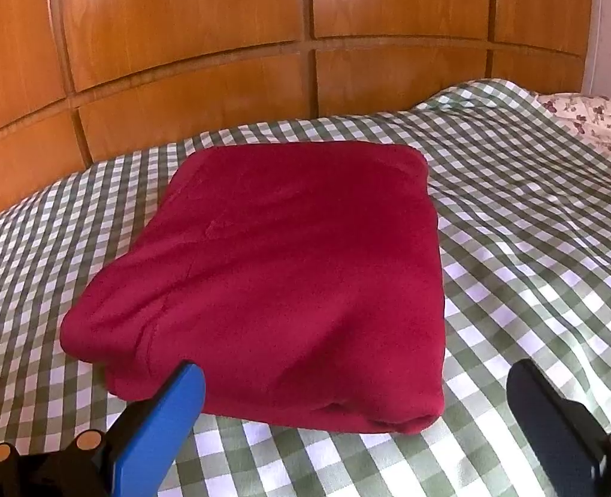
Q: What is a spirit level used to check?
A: Whether a surface is level or plumb.
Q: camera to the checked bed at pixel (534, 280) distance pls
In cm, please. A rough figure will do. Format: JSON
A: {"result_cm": 25}
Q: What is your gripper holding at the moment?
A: It doesn't appear to be holding anything.
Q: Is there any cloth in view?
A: Yes, there is.
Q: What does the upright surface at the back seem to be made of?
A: Wood, by the look of it.
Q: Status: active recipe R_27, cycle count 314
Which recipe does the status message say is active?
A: R_27
